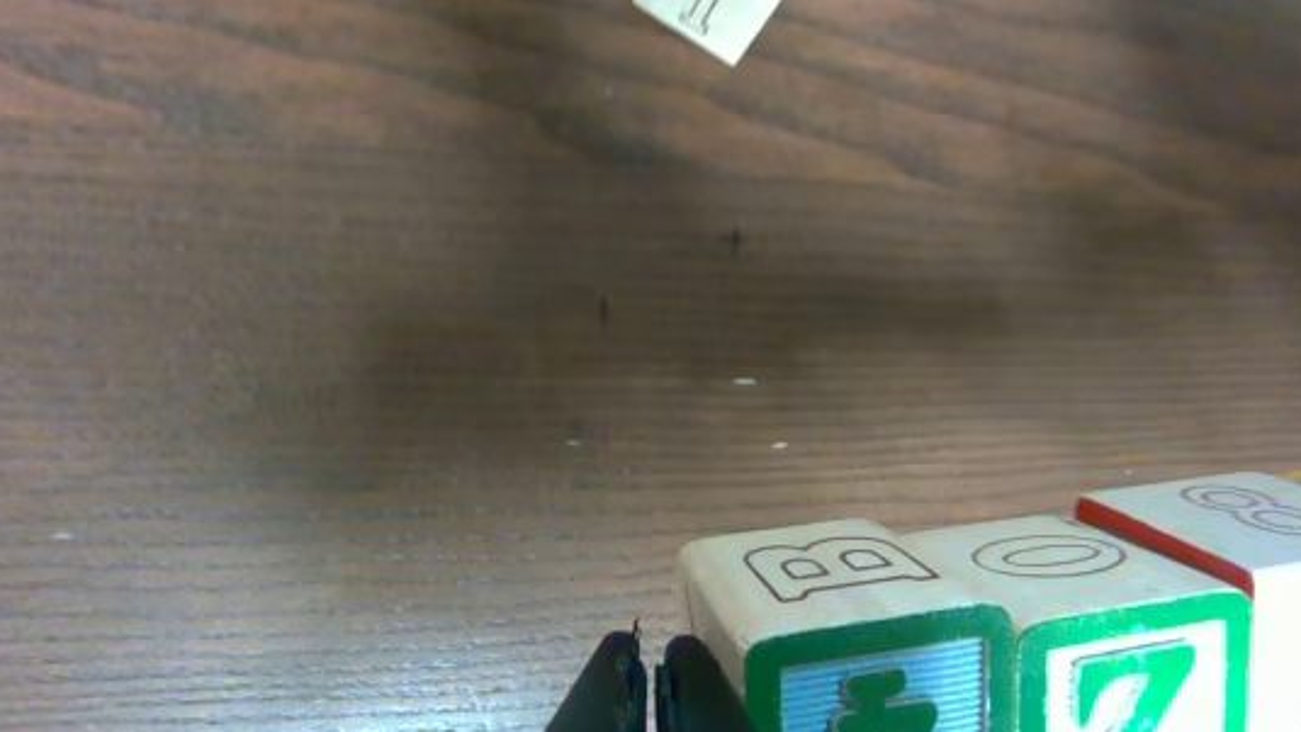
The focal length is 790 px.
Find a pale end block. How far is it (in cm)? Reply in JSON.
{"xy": [864, 655], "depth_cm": 7.8}
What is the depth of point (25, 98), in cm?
15.6
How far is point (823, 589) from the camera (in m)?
0.087
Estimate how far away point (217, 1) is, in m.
0.168
